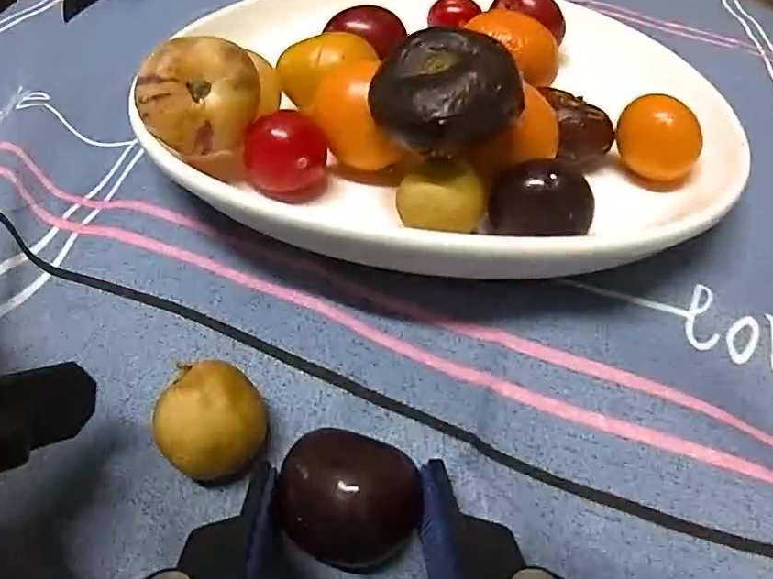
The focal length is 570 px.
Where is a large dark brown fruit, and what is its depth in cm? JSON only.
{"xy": [347, 497], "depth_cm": 10.7}
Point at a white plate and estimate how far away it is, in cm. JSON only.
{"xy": [607, 62], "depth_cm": 24.5}
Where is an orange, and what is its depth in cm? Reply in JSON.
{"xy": [658, 133], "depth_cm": 17.4}
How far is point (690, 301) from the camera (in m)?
0.156
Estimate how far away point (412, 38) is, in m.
0.149
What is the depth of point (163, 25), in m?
0.322
